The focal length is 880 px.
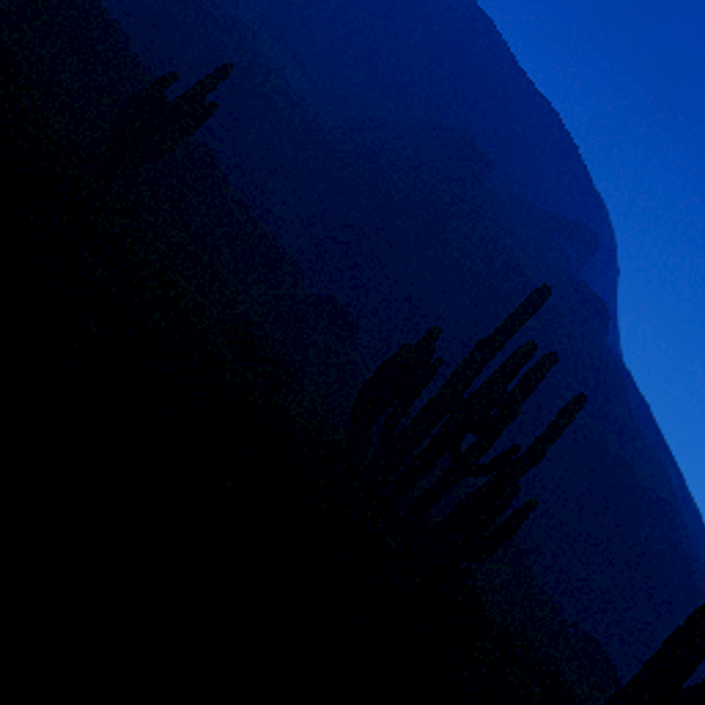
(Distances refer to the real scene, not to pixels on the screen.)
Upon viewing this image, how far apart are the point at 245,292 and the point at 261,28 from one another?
42268mm

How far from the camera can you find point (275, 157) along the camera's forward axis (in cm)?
5185

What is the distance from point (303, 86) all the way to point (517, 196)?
884 inches

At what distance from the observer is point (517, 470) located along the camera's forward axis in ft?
51.1

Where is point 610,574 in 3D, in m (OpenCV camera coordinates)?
(12.33, 10.18, 45.98)

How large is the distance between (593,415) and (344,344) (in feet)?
90.9

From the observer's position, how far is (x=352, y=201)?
180 feet

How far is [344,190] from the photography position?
5544 centimetres

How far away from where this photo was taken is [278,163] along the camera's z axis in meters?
52.0

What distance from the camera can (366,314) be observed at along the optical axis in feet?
157

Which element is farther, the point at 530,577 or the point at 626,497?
the point at 626,497

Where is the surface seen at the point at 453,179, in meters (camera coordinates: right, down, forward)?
(7.34, -12.64, 62.67)

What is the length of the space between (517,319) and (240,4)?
53214 millimetres

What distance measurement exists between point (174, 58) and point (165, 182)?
2507 cm

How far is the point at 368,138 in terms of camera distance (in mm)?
63104

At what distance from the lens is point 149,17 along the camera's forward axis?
5014cm

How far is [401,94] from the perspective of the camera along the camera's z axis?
7649 cm

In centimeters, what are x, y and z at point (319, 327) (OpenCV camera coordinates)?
(-124, -108, 3304)

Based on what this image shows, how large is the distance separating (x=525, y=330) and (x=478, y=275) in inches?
174
